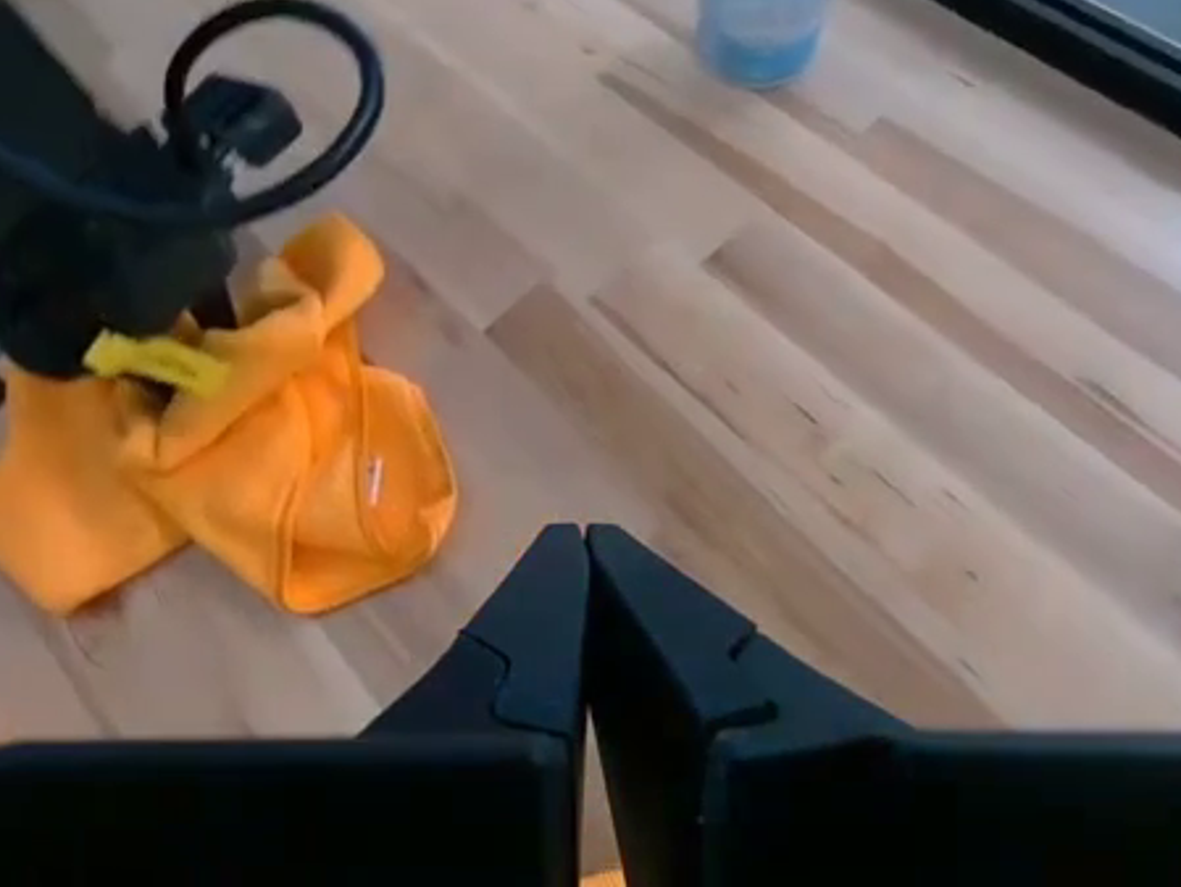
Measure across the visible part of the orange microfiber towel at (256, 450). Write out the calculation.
Real size ≈ 18.8 cm
Edge pixels: (5, 573), (403, 379)
Apparent size = sqrt((403 - 5)^2 + (573 - 379)^2) = 443 px
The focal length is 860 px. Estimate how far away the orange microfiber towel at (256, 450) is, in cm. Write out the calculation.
Distance from the camera = focal length * real size / apparent size = 860 * 18.8 / 443 = 36.5 cm
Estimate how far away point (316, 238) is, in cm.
39.1
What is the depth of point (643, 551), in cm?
9.7
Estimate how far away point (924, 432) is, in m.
0.335
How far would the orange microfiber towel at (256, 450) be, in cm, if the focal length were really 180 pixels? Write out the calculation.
Distance from the camera = focal length * real size / apparent size = 180 * 18.8 / 443 = 7.6 cm
